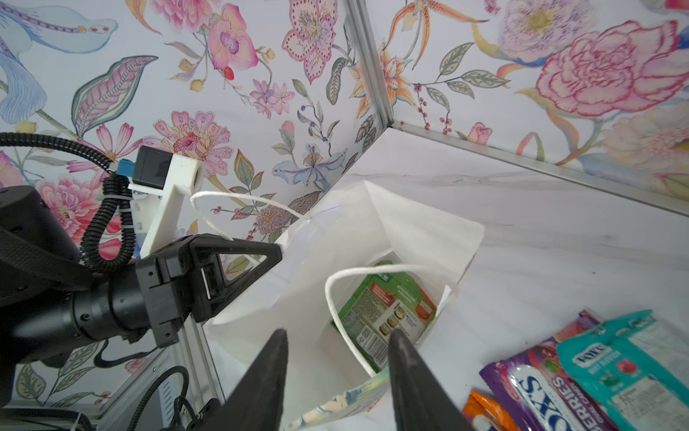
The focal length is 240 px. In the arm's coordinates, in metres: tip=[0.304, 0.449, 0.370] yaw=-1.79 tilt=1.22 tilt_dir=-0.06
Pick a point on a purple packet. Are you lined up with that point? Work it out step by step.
Purple packet: pixel (542, 397)
Spot straight below the gripper: (428, 403)
Error right in the image ≈ 0.133 m
Error up in the image ≈ 0.000 m
Image right, in the arm's axes = (cos(yaw), sin(yaw)) = (cos(-1.79), sin(-1.79)) = (-0.217, -0.976)
Image up, in the arm's axes = (-sin(yaw), cos(yaw)) = (0.976, -0.217)
Move = error right · image right + error up · image up = 0.133 · (-0.217, -0.976) + 0.000 · (0.976, -0.217) = (-0.029, -0.130) m
Target = tip + move = (0.304, 0.449) + (-0.029, -0.130) = (0.275, 0.319) m
Distance to move = √((-0.029)² + (-0.130)²) = 0.133 m
Lined up (within 0.02 m)? 0.133 ≥ 0.02, so no
